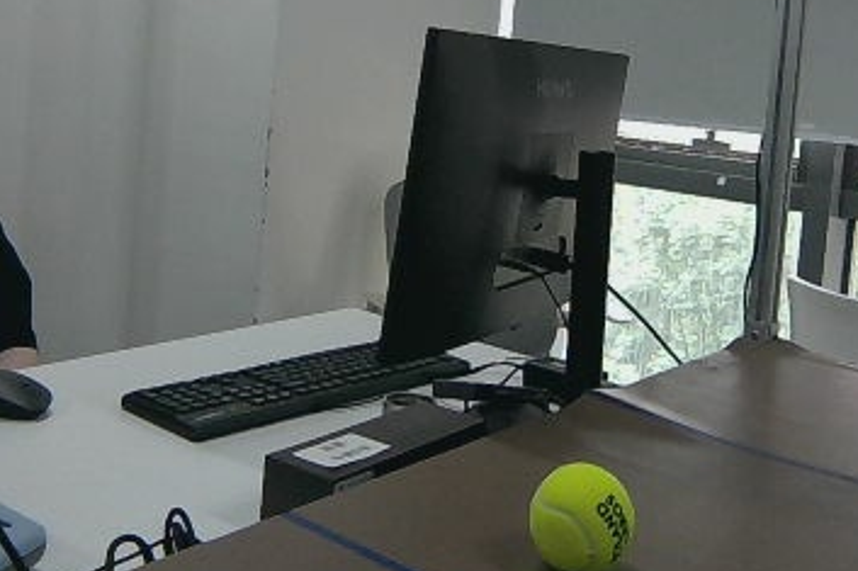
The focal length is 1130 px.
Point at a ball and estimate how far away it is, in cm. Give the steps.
Location: (582, 506)
Edges: (547, 475), (613, 562)
Span in pixels = sqrt((613 - 547)^2 + (562 - 475)^2) = 109 px
True span ≈ 6.6 cm
Distance = focal length * true span / span in pixels = 1130 * 6.6 / 109 = 68.4 cm
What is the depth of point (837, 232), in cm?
285.2
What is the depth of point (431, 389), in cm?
129.6
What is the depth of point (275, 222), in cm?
244.0
